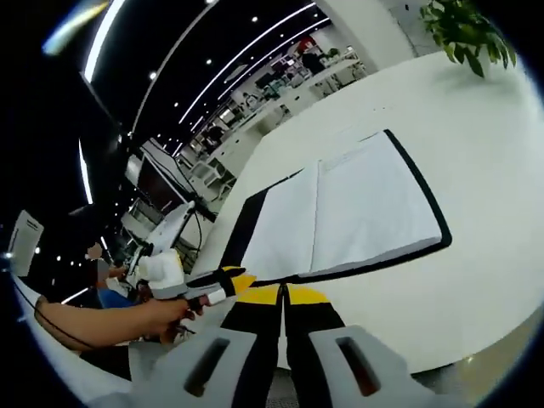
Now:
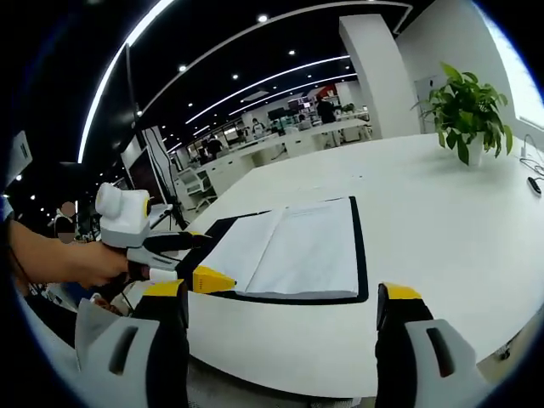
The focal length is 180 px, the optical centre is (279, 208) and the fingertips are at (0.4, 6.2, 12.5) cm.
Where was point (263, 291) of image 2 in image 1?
[333, 264]
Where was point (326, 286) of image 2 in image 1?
[407, 238]
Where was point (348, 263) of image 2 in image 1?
[418, 204]
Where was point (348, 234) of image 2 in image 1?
[402, 170]
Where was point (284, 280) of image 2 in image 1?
[355, 245]
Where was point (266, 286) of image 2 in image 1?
[335, 258]
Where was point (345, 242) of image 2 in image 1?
[403, 180]
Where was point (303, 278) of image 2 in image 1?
[376, 236]
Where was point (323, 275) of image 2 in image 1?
[398, 226]
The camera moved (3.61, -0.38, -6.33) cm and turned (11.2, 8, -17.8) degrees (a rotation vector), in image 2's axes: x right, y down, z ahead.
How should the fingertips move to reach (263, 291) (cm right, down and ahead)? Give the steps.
Same point in image 1: (333, 264)
Lens distortion: too large to triangulate
Depth ≈ 27.6 cm
Right of the camera ≈ -2.7 cm
Down from the camera ≈ 13.8 cm
Offset = (right, down, depth) - fingertips = (-2.7, 13.8, 27.6) - (0.4, 6.2, 12.5) = (-3.1, 7.6, 15.1) cm
Between the fingers? no
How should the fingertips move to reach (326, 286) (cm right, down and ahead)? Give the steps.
Same point in image 1: (407, 238)
Lens distortion: too large to triangulate
Depth ≈ 24.2 cm
Right of the camera ≈ 7.0 cm
Down from the camera ≈ 11.5 cm
Offset = (right, down, depth) - fingertips = (7.0, 11.5, 24.2) - (0.4, 6.2, 12.5) = (6.6, 5.3, 11.7) cm
Between the fingers? no
